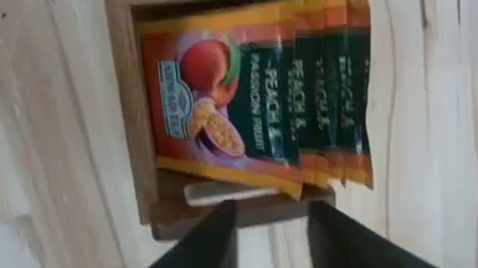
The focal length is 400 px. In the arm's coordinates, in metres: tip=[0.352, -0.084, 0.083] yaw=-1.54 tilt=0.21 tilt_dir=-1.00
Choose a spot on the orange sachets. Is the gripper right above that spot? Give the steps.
Orange sachets: pixel (258, 92)
Where the gripper would land: (247, 174)
Offset right in the image ≈ 0.003 m
Offset up in the image ≈ 0.029 m
Image right, in the arm's axes = (cos(yaw), sin(yaw)) = (cos(-1.54), sin(-1.54)) = (0.031, -1.000)
Image up, in the arm's axes = (-sin(yaw), cos(yaw)) = (1.000, 0.031)
Move = offset right × image right + offset up × image up = 0.003 × (0.031, -1.000) + 0.029 × (1.000, 0.031) = (0.029, -0.002) m
New position = tip + move = (0.352, -0.084) + (0.029, -0.002) = (0.381, -0.086) m
Distance to move = √(0.029² + (-0.002)²) = 0.029 m
Lined up (within 0.02 m)? 0.029 ≥ 0.02, so no
